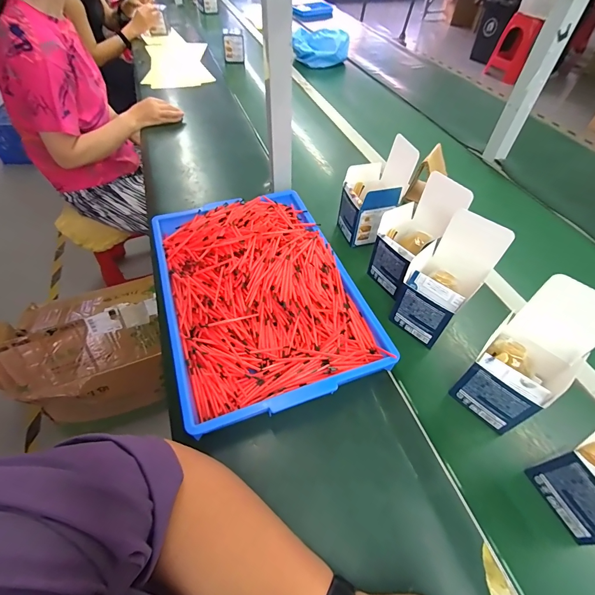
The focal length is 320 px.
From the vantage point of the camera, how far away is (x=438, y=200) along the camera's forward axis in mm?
509

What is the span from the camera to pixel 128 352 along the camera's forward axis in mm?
921

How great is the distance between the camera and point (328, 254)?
54.8 centimetres

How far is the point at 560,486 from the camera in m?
0.354

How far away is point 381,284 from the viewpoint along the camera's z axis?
1.913 feet

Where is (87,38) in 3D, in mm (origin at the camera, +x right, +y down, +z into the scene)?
(-931, -1152, 1441)

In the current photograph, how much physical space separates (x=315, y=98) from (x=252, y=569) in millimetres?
1298

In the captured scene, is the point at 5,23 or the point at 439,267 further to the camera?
the point at 5,23

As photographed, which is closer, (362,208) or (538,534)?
(538,534)

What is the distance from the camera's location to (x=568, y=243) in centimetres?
68.7

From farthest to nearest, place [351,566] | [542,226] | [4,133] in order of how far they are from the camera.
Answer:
[4,133], [542,226], [351,566]

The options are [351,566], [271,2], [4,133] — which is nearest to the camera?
[351,566]

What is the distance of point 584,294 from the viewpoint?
0.356m

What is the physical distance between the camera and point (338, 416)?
44.6 cm

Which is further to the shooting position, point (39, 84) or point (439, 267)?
point (39, 84)

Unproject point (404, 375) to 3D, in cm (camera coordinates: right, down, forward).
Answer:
(16.7, 12.1, 50.5)

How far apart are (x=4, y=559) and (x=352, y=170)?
2.122ft

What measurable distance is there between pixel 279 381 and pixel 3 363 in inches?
30.22

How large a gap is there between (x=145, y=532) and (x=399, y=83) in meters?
1.510

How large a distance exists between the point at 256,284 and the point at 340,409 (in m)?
0.222

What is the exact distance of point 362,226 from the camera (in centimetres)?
62.3

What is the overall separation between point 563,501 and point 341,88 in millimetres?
1484

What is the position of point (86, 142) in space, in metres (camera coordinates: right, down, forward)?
(-0.586, -0.428, 0.900)
